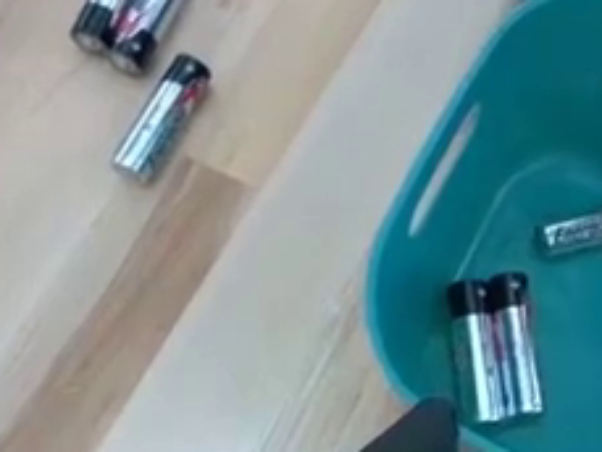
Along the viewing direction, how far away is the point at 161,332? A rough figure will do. 0.30 meters
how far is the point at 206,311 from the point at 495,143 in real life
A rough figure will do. 0.11 meters
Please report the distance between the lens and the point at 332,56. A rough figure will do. 0.34 meters
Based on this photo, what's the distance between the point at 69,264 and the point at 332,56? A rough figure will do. 0.12 meters
